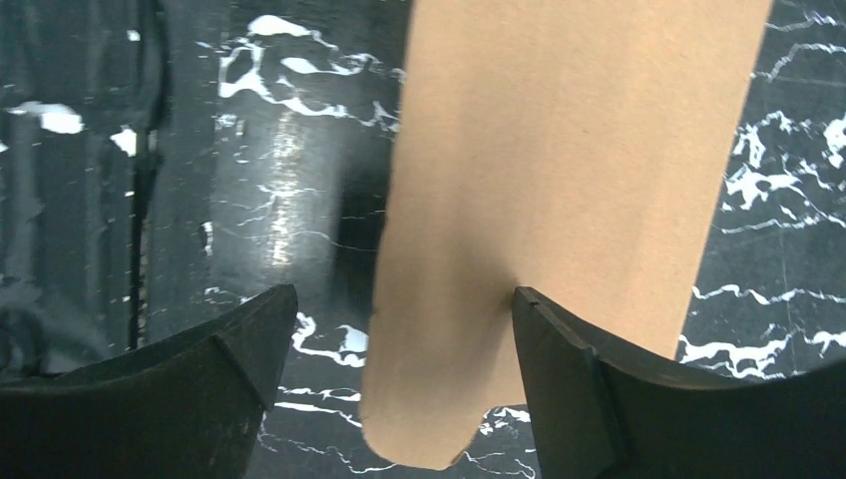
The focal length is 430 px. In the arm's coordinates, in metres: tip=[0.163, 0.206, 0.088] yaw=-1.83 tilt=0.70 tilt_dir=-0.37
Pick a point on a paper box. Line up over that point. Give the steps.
Paper box: pixel (574, 97)
Going straight down, the gripper lands at: (400, 295)
Error right in the image ≈ 0.058 m
Error up in the image ≈ 0.066 m
Image right, in the arm's axes = (cos(yaw), sin(yaw)) = (cos(-1.83), sin(-1.83)) = (-0.256, -0.967)
Image up, in the arm's axes = (-sin(yaw), cos(yaw)) = (0.967, -0.256)
Move = error right × image right + error up × image up = 0.058 × (-0.256, -0.967) + 0.066 × (0.967, -0.256) = (0.049, -0.073) m
Target = tip + move = (0.163, 0.206) + (0.049, -0.073) = (0.212, 0.133) m
Length of the move = √(0.049² + (-0.073)²) = 0.088 m
Lined up to begin with (within 0.02 m)? 0.088 ≥ 0.02, so no
